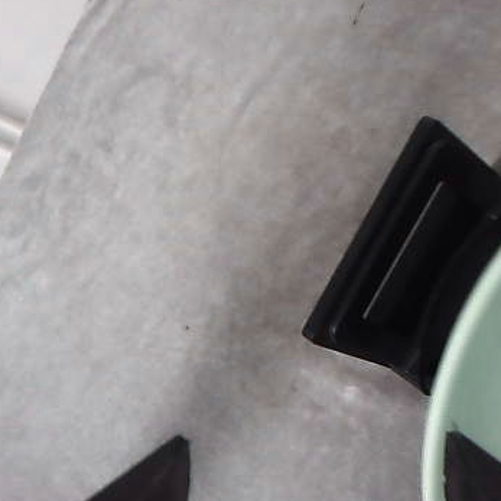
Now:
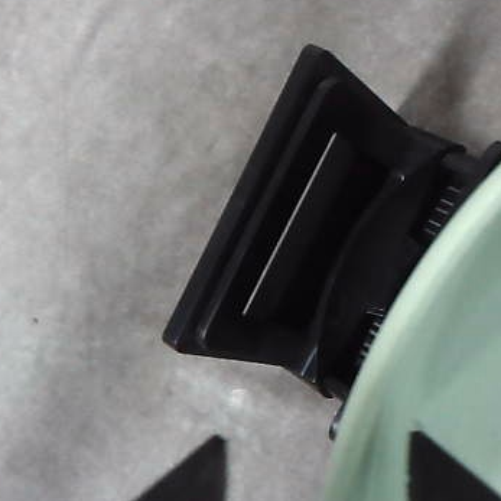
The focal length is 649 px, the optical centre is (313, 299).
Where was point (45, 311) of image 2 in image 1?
[195, 320]
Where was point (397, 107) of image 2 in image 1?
[492, 163]
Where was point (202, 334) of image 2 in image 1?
[333, 331]
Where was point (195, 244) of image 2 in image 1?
[321, 270]
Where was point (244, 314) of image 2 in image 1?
[365, 318]
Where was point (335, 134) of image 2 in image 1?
[442, 183]
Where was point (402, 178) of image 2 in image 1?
[494, 218]
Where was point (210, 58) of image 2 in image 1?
[339, 123]
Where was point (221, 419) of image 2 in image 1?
[336, 411]
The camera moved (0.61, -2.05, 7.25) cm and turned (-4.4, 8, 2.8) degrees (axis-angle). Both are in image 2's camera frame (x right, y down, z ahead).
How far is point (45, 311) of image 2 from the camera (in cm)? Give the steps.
In image 1: (195, 320)
Lens distortion: small
With the camera's turn undone = (195, 320) rotated by (4.4, -8, -2.8) degrees = (98, 278)
Parallax in x = 98 - 45 = 53 px
Pixels from centre = 98 - 313 = -215 px
Depth = (focal length * move right - pixels from centre * move ahead) / parallax = (649 * 0.61 - (-215) * 7.25) / 53 = (395.89 - (-1558.75)) / 53 = 1954.64 / 53 = 36.9 cm
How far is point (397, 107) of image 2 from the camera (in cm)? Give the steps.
In image 1: (492, 163)
Lens distortion: small
With the camera's turn undone = (492, 163) rotated by (4.4, -8, -2.8) degrees = (392, 108)
Parallax in x = 392 - 397 = -5 px, too small to triangulate
Estimated depth ≈ 28.5 cm
